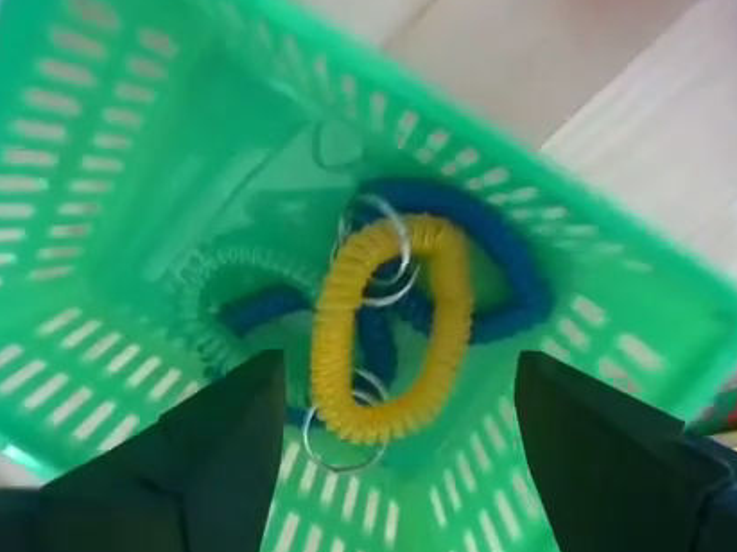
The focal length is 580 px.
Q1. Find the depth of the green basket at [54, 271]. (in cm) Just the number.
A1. 15.9

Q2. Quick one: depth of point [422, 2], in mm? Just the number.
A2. 152

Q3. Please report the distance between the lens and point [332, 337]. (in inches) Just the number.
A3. 5.6

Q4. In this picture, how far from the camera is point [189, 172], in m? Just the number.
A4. 0.164

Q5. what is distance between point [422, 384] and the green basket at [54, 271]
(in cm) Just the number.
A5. 10.7

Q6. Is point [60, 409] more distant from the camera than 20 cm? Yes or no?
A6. No.

